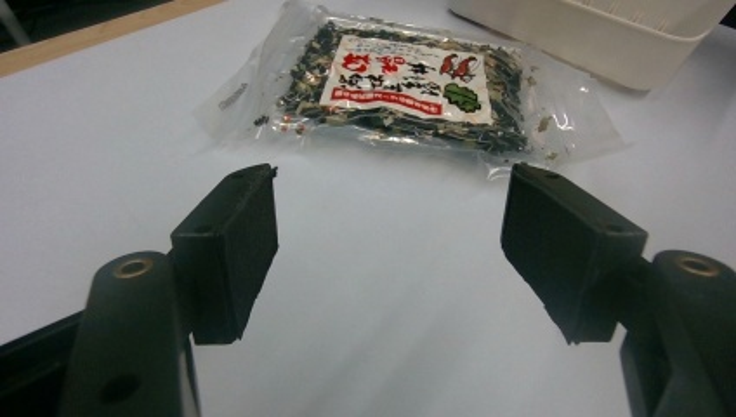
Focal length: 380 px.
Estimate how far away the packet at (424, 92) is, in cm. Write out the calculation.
Real size ≈ 28.9 cm
Edges: (243, 67), (607, 118)
Size in the image = √((607 − 243)² + (118 − 67)²) = 368 px
Distance = focal length × real size / size in the image = 380 × 28.9 / 368 = 29.8 cm
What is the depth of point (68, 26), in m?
1.537
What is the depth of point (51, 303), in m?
0.176
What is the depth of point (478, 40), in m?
0.340
